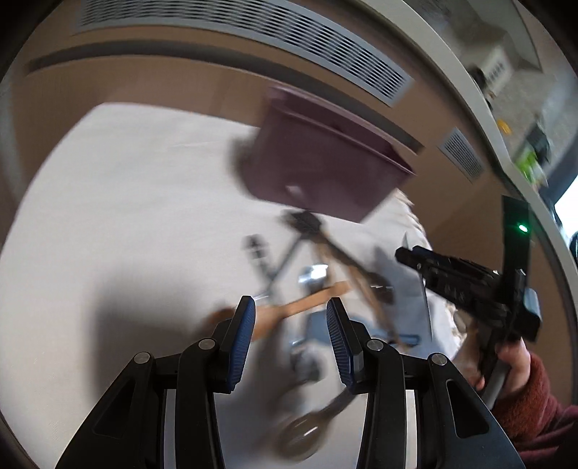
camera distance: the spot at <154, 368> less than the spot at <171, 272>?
yes
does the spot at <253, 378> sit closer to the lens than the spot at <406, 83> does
yes
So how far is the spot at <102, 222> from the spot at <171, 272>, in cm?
8.1 cm
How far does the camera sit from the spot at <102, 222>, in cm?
13.8 cm
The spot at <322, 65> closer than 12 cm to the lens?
no
